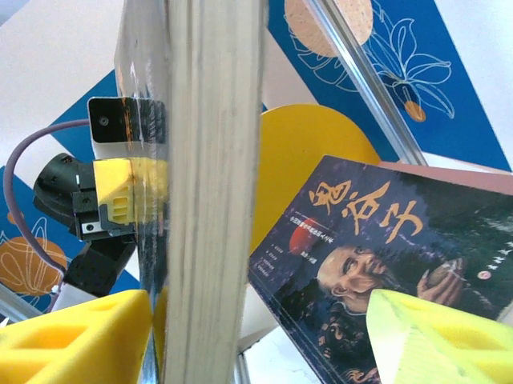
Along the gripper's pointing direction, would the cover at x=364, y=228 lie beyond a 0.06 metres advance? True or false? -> True.
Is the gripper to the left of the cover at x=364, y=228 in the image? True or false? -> True.
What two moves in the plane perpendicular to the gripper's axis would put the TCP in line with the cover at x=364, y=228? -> Right 0.078 metres; down 0.056 metres.
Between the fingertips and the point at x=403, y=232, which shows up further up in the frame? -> The point at x=403, y=232.
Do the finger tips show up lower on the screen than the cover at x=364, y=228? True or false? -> True.
